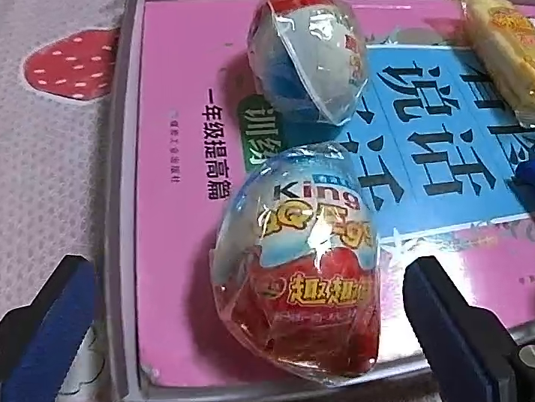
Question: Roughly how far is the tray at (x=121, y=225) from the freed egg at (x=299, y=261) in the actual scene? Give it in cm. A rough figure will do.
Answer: roughly 7 cm

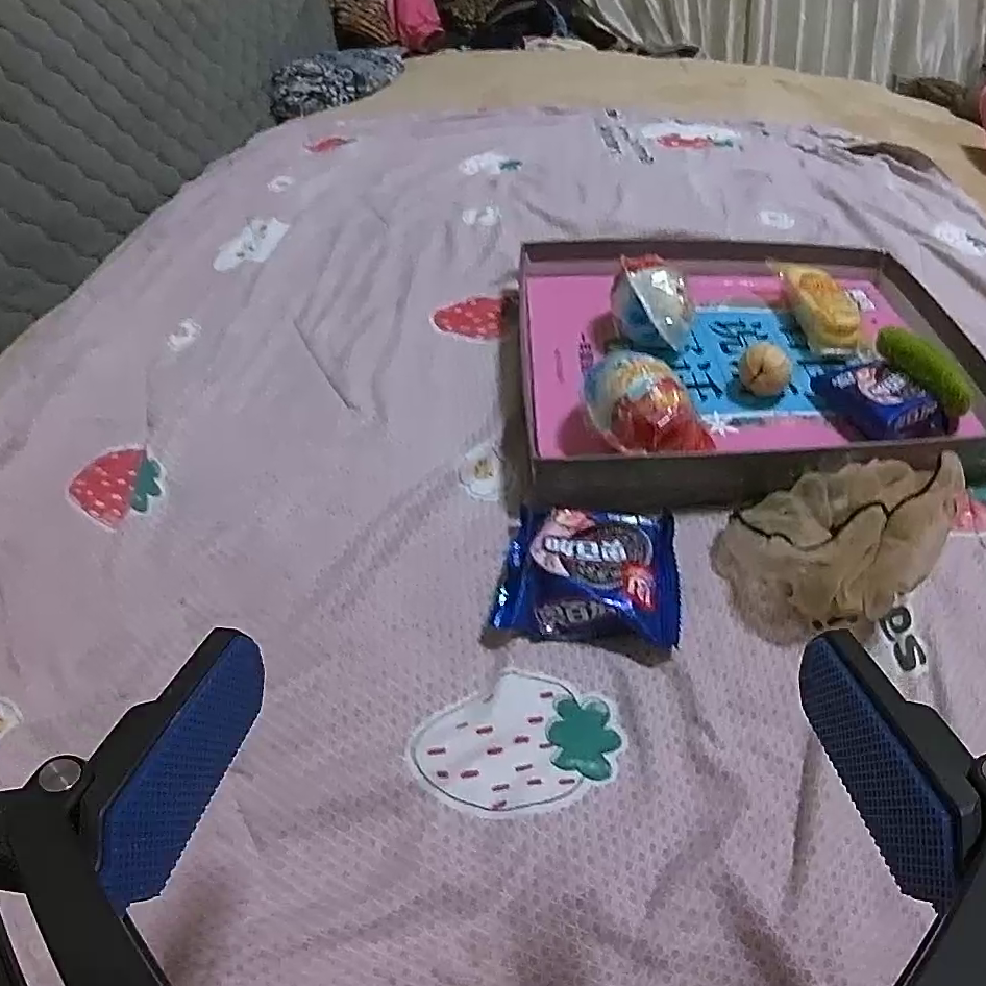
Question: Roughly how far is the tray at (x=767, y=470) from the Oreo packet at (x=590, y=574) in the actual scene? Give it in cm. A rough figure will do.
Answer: roughly 11 cm

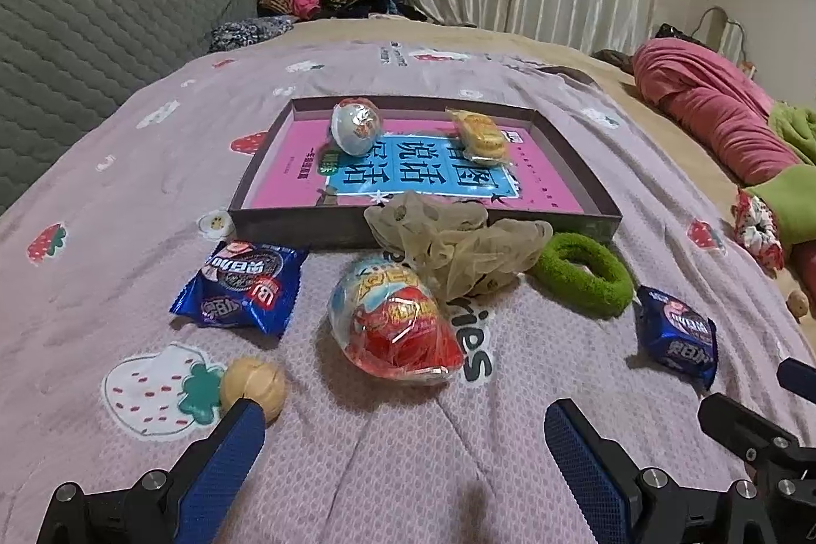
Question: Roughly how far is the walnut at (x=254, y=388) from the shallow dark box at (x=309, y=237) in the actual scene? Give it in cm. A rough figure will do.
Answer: roughly 13 cm

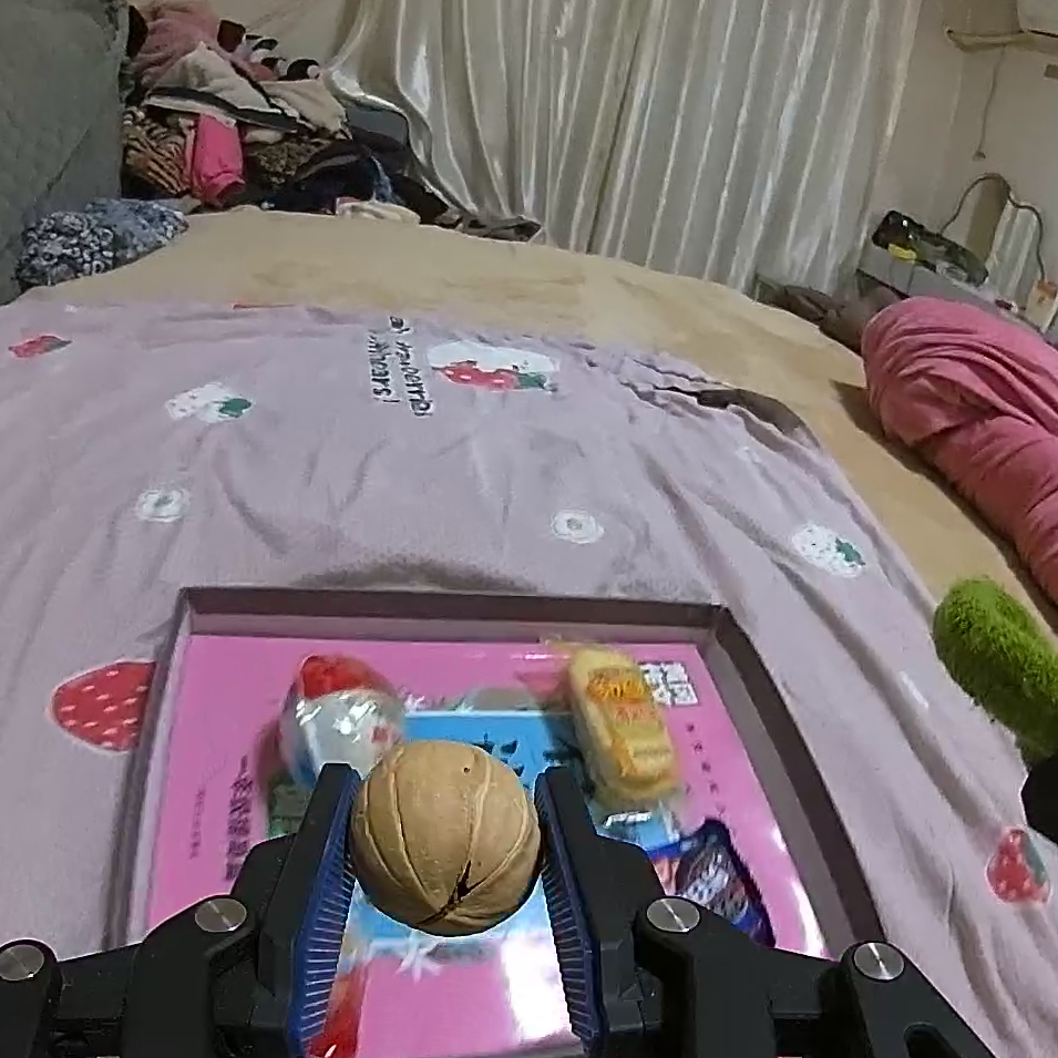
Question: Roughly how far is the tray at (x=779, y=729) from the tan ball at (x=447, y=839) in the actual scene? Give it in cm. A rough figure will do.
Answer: roughly 29 cm

